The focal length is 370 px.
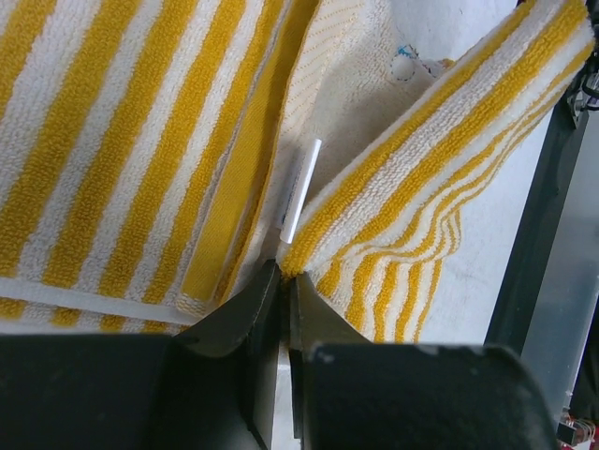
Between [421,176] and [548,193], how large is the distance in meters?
0.384

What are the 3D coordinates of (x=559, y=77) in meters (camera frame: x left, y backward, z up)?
(-0.105, -0.146, 0.061)

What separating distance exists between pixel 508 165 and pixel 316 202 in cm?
27.6

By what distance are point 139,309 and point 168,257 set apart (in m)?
0.021

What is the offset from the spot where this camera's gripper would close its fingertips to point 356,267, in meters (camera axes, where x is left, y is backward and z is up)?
(-0.034, -0.032, -0.002)

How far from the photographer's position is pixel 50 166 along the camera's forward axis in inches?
4.29

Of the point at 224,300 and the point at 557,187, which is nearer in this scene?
the point at 224,300

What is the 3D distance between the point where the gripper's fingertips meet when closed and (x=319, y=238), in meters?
0.020

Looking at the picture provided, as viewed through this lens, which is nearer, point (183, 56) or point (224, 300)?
point (183, 56)

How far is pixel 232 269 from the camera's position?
0.157 meters

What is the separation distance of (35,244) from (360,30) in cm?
17.1

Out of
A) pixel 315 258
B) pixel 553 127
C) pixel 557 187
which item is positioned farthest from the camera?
pixel 557 187

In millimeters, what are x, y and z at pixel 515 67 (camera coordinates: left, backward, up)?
(-84, -141, 62)

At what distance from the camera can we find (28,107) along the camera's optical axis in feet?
0.339

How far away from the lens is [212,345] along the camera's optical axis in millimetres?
70

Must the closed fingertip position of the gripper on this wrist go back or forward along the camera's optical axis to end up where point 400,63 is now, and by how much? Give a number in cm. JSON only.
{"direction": "forward", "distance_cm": 5.3}

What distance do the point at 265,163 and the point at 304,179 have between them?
1.9 cm

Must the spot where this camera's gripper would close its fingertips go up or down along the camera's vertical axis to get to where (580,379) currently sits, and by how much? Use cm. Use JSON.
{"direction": "down", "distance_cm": 34.3}

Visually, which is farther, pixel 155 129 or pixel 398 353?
pixel 155 129

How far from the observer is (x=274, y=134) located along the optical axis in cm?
16.1

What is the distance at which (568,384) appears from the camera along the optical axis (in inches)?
28.68

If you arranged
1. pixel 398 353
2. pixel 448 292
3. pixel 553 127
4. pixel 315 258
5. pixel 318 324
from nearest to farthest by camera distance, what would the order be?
pixel 398 353, pixel 318 324, pixel 315 258, pixel 448 292, pixel 553 127

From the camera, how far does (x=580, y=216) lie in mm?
563

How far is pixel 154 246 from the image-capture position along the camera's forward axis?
0.134 meters

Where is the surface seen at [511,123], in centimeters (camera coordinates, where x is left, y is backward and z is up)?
(-8.6, -14.7, 4.3)

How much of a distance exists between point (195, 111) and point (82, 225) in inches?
2.19

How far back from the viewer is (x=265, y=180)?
16.1cm
